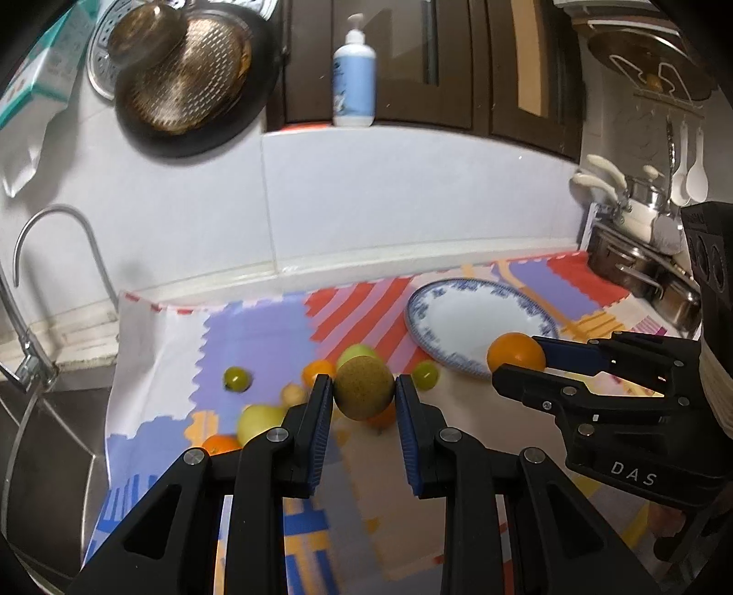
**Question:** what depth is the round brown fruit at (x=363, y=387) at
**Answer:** Roughly 11.1 cm.

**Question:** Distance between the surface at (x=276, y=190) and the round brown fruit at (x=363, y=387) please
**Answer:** Roughly 32.1 cm.

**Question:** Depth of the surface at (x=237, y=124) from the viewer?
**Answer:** Roughly 26.0 cm.

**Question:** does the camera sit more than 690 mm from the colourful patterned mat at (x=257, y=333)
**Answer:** Nope.

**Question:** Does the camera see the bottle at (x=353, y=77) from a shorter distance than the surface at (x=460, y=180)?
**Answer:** Yep.

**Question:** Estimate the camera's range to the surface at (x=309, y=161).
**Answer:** Roughly 33.1 cm.

